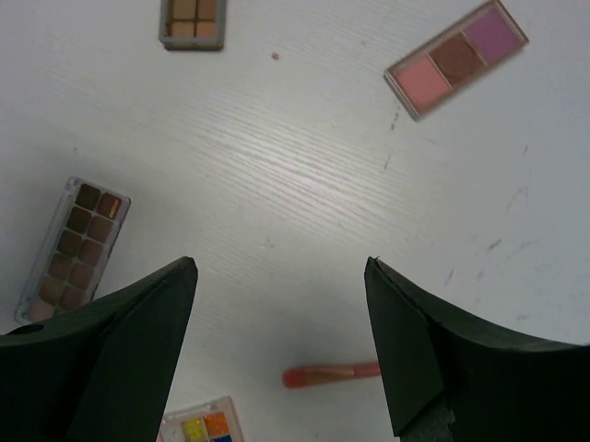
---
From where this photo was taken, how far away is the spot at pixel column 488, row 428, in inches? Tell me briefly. 2.4 inches or so.
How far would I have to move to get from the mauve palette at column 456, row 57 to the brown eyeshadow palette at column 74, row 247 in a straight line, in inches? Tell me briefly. Straight line: 13.7 inches.
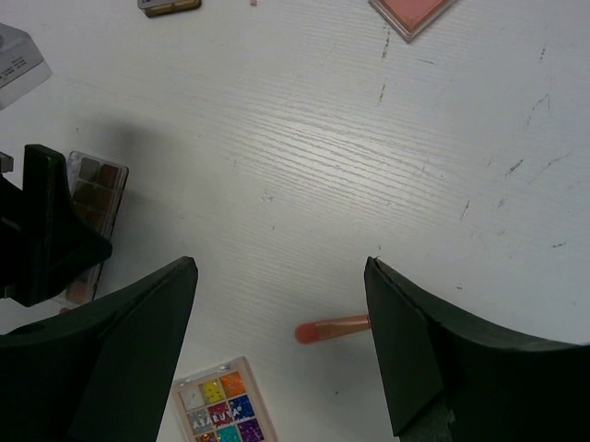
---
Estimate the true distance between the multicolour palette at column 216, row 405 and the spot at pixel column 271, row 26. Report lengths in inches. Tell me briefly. Approximately 12.0 inches.
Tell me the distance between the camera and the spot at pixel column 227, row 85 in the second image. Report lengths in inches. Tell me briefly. Roughly 11.4 inches.
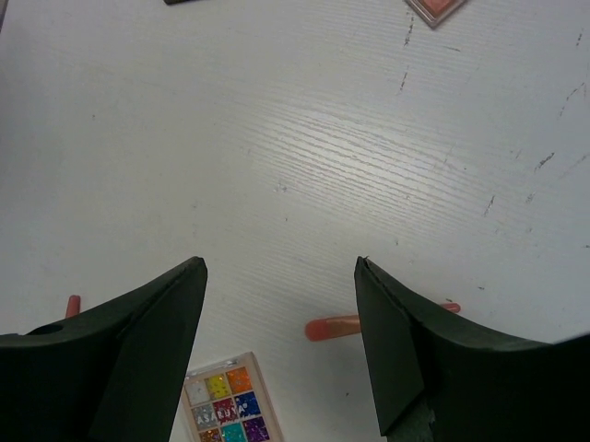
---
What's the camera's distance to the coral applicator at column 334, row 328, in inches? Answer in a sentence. It's 10.2 inches away.
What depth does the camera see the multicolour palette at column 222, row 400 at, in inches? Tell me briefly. About 10.9 inches.
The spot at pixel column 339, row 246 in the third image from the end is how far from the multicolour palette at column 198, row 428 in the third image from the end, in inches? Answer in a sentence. That's roughly 7.4 inches.
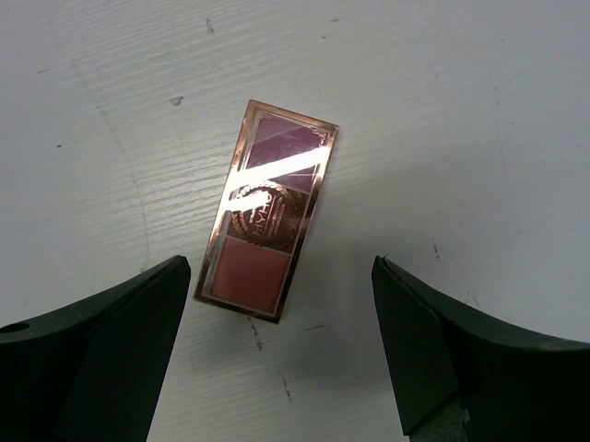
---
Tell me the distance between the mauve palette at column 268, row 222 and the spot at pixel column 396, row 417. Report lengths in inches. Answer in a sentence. I get 5.0 inches.
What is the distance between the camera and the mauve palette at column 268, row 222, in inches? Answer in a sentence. That's 7.2 inches.
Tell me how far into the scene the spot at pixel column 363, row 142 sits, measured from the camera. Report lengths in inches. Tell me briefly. Approximately 7.3 inches.
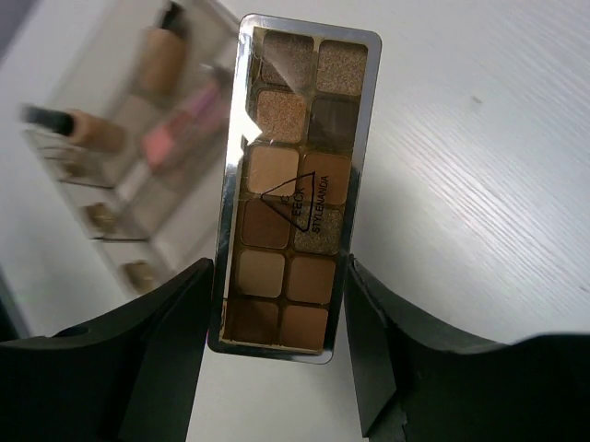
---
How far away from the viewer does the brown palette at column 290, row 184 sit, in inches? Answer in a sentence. It's roughly 5.3 inches from the lens.
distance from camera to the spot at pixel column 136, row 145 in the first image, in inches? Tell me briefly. Looks like 11.9 inches.
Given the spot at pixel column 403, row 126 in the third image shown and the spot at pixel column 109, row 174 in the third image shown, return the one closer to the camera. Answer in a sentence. The spot at pixel column 403, row 126 in the third image shown sits closer.
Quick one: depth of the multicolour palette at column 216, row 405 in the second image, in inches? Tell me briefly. Estimated at 11.3 inches.
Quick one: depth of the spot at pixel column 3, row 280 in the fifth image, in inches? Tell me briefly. Close to 19.0 inches.
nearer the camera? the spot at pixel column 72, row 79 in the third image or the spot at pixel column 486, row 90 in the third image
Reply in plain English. The spot at pixel column 486, row 90 in the third image, it seems.
